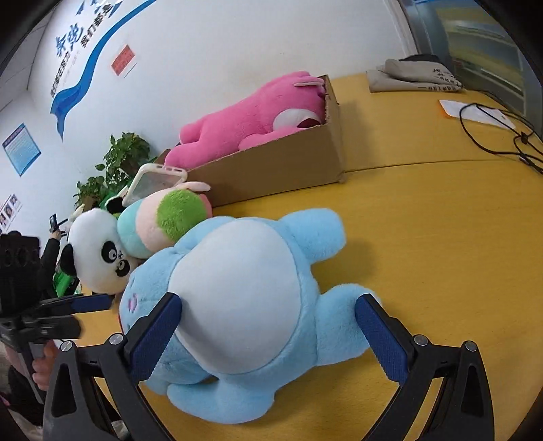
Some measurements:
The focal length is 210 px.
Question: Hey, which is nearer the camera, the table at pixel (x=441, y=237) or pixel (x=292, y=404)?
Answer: Pixel (x=292, y=404).

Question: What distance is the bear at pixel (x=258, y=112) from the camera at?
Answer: 28.3cm.

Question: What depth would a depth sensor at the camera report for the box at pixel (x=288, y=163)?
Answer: 21.4cm.

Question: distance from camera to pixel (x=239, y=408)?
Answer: 9.0cm.

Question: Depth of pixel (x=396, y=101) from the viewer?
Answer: 31.9cm.

